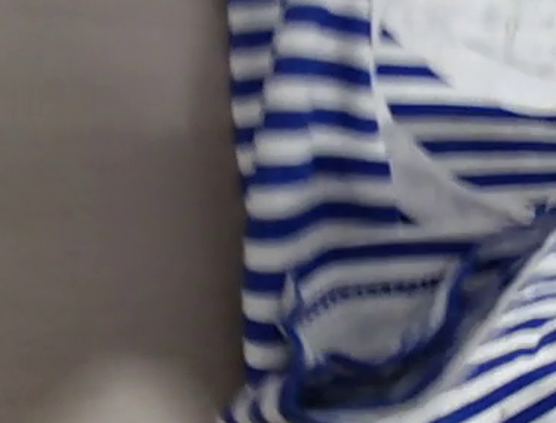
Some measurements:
The camera depth at the spot at column 362, row 46 is 12.2 cm.
The vector from the spot at column 389, row 125 to the spot at column 74, row 220 has a length of 7.2 cm.
The spot at column 362, row 46 lies at a distance from the spot at column 144, row 177 of about 5.0 cm.
From where the picture was taken, the spot at column 12, row 74 is about 10.4 cm away.
From the viewpoint of this photo, the spot at column 432, row 161 is 14.6 cm away.
Of the spot at column 74, row 220 and the spot at column 389, row 125, the camera is closer to the spot at column 74, row 220.
Relative to the camera, the spot at column 144, row 177 sits at a depth of 11.8 cm.
From the spot at column 432, row 161 to the spot at column 12, row 74 it is 9.7 cm.
